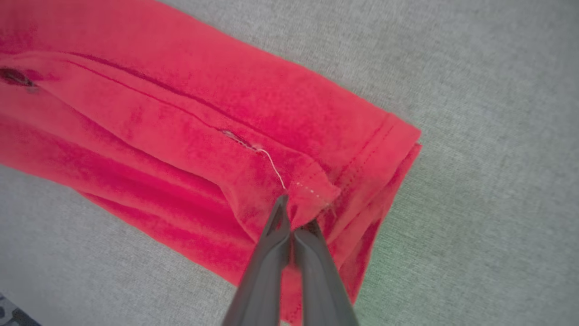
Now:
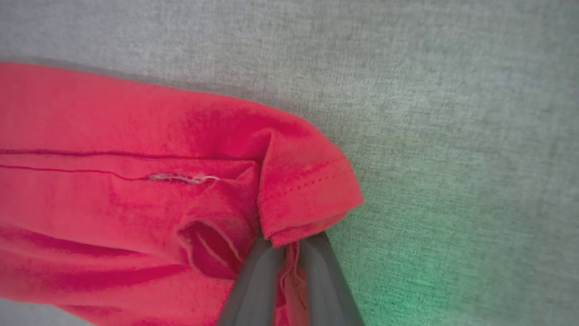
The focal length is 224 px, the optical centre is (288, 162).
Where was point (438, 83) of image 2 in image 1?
[443, 99]
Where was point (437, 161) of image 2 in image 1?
[434, 146]
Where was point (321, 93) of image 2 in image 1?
[371, 85]
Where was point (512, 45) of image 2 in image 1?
[490, 89]
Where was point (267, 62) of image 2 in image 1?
[341, 57]
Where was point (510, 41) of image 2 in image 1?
[489, 87]
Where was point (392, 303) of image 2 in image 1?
[386, 241]
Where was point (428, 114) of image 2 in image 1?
[434, 115]
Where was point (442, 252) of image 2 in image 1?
[426, 209]
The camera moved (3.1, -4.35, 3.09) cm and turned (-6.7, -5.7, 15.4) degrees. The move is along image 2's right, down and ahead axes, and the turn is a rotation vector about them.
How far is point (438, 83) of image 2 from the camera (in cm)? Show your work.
Same point in image 1: (443, 99)
Lens distortion: small
Without the rotation = (443, 99) rotated by (6.7, 5.7, -15.4) degrees = (458, 15)
Shift in y = 15 - 83 = -68 px
Pixels from centre = 15 - 162 = -147 px
Depth = (focal length * move down - pixels from centre * move ahead) / shift = (224 * (-4.35) - (-147) * 3.09) / (-68) = (-974.4 - (-454.23)) / (-68) = -520.17 / (-68) = 7.6 cm
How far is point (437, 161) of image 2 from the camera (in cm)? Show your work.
Same point in image 1: (434, 146)
Lens distortion: small
Without the rotation = (434, 146) rotated by (6.7, 5.7, -15.4) degrees = (458, 72)
Shift in y = 72 - 161 = -89 px
Pixels from centre = 72 - 162 = -90 px
Depth = (focal length * move down - pixels from centre * move ahead) / shift = (224 * (-4.35) - (-90) * 3.09) / (-89) = (-974.4 - (-278.1)) / (-89) = -696.3 / (-89) = 7.8 cm
